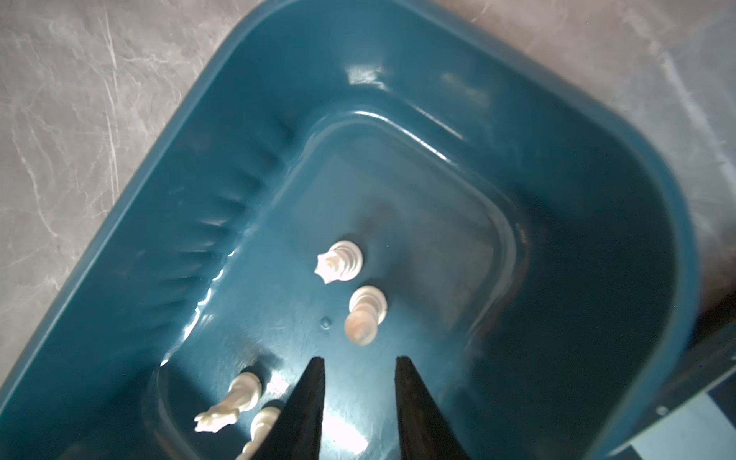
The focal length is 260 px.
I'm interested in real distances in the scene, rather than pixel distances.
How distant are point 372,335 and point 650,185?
9.9 cm

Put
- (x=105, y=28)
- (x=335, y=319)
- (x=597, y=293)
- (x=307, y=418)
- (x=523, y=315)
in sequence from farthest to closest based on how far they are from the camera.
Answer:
(x=105, y=28), (x=335, y=319), (x=523, y=315), (x=597, y=293), (x=307, y=418)

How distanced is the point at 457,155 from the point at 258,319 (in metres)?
0.139

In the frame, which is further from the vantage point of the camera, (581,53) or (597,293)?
(581,53)

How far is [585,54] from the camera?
0.453ft

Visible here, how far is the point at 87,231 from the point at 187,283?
9.7 centimetres

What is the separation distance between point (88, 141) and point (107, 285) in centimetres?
13.6

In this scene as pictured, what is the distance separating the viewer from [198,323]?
15.4cm

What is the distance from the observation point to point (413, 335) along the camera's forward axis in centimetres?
13.7

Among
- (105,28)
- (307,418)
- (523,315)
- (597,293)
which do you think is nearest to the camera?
(307,418)

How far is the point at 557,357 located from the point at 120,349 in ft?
0.634

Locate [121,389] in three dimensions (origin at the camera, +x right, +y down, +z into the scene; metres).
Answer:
(-0.128, 0.084, 0.139)

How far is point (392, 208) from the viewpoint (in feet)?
0.468

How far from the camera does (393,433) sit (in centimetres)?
13.5

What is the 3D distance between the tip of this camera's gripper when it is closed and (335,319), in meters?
0.051

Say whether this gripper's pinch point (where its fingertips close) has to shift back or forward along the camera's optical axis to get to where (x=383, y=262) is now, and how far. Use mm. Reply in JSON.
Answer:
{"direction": "forward", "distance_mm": 47}

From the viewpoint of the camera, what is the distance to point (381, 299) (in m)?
0.137

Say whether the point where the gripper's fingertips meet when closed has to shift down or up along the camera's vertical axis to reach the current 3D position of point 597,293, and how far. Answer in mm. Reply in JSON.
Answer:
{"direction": "up", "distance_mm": 27}

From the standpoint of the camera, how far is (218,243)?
0.474 ft

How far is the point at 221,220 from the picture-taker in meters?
0.137

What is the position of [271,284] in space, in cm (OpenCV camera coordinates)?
(-5.1, 3.4, 15.0)

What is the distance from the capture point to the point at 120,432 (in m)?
0.137

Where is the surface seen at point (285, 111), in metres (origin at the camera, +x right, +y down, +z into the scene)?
(-0.036, -0.051, 0.128)

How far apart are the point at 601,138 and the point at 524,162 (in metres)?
0.031

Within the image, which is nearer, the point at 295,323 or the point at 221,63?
the point at 221,63

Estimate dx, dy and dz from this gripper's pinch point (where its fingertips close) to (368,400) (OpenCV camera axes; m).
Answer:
(0.006, 0.039, 0.044)
